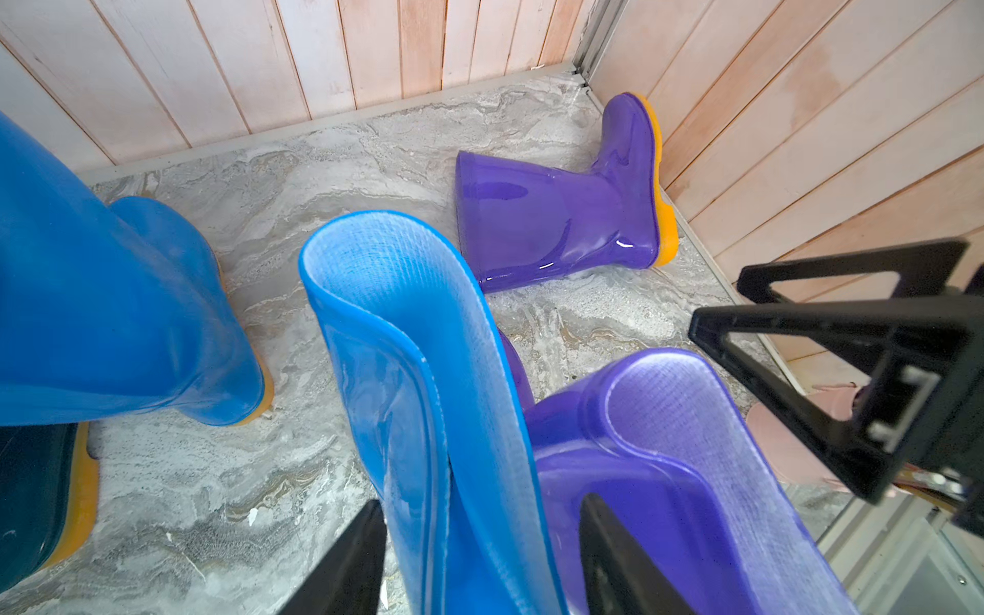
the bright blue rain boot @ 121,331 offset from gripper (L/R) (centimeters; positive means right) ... -15.9
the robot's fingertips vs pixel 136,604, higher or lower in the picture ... higher
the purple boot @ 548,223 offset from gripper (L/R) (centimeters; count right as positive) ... 7.8
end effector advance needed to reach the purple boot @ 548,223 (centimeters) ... 35.1
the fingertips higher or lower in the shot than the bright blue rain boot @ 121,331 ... lower
